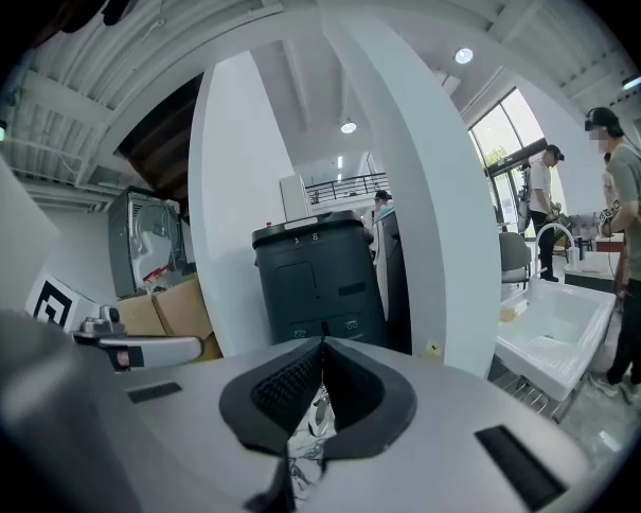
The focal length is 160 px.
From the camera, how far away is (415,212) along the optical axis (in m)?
0.39

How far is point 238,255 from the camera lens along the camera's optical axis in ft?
2.68

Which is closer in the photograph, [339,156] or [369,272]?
[369,272]

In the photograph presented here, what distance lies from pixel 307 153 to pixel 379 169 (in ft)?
9.18

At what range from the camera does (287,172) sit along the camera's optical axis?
8.093ft

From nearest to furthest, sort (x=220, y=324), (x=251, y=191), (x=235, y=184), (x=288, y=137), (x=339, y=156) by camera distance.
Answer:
(x=220, y=324) → (x=235, y=184) → (x=251, y=191) → (x=288, y=137) → (x=339, y=156)

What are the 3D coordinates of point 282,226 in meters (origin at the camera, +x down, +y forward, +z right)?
(-0.114, 0.590, -0.145)

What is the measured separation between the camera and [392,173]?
46.8 cm

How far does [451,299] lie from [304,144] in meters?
6.09

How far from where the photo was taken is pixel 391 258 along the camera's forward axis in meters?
0.92

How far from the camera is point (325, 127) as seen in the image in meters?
4.36

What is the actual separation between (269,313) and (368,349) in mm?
708

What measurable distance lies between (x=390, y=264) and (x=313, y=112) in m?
5.18

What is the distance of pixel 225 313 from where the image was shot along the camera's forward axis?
0.62 metres

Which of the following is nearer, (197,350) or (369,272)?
(197,350)

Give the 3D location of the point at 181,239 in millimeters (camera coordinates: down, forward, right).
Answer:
(-167, 1244, -1325)

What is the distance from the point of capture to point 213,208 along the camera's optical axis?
65.8 cm

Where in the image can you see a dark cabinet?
[315, 278]
